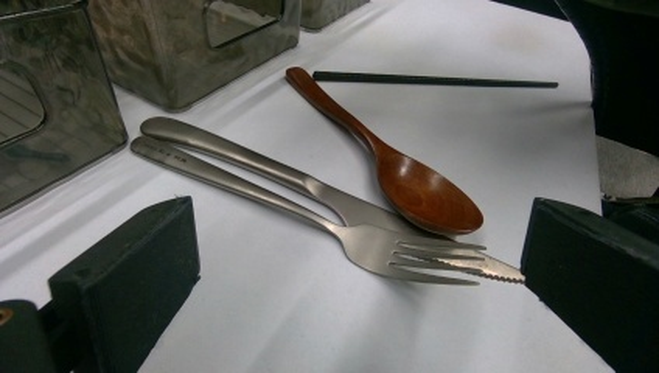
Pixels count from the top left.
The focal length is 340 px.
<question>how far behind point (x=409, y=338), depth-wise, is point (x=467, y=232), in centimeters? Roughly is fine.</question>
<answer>around 3 centimetres</answer>
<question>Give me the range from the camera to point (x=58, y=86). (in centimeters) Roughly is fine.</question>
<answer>around 15 centimetres</answer>
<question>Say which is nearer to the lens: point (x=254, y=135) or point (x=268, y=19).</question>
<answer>point (x=254, y=135)</answer>
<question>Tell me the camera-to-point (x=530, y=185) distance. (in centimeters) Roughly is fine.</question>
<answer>around 22 centimetres</answer>
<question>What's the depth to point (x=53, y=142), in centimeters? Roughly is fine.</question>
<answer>around 16 centimetres</answer>
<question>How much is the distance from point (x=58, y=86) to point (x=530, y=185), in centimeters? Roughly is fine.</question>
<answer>around 27 centimetres</answer>
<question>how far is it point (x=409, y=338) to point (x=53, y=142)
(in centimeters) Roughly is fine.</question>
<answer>around 18 centimetres</answer>
